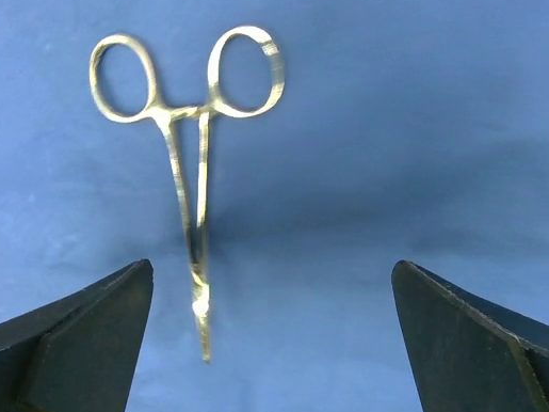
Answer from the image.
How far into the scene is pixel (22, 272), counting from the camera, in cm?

Approximately 18.2 centimeters

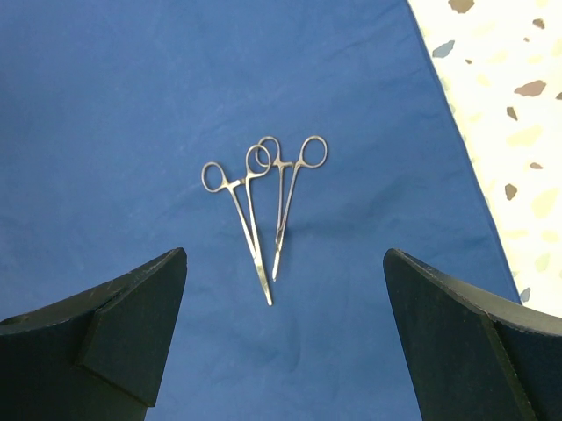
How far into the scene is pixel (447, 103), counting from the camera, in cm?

Approximately 26.5 centimeters

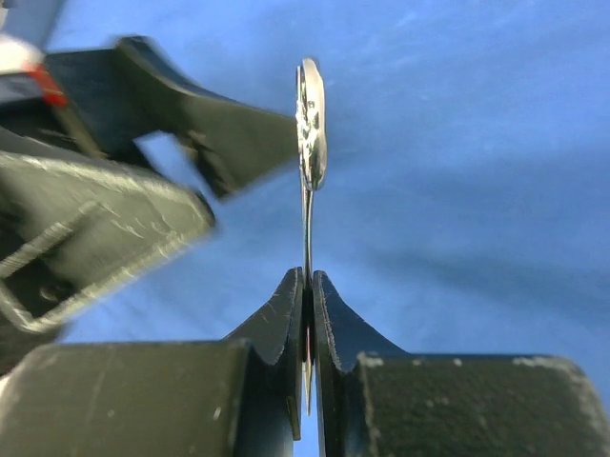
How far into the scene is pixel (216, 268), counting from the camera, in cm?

Approximately 29.8 centimeters

